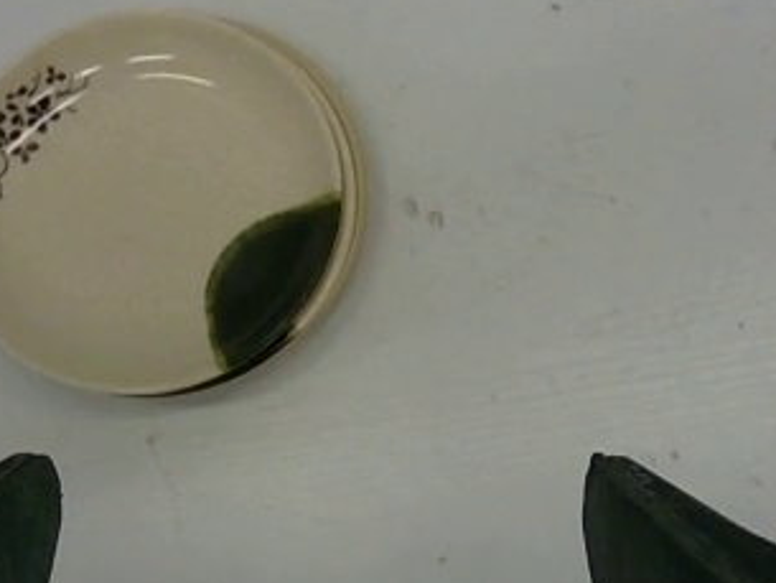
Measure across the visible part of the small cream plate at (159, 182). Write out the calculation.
Actual size ≈ 14.8 cm
Edges: (155, 14), (155, 393)
Apparent size = 393 − 14 = 379 px
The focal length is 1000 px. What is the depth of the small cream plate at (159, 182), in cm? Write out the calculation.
Depth = focal length × actual size ÷ apparent size = 1000 × 14.8 ÷ 379 = 39.1 cm
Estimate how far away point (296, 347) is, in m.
0.390
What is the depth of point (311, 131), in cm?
38.0
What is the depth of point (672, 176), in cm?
37.8
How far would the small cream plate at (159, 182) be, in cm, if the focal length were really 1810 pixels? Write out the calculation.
Depth = focal length × actual size ÷ apparent size = 1810 × 14.8 ÷ 379 = 70.7 cm
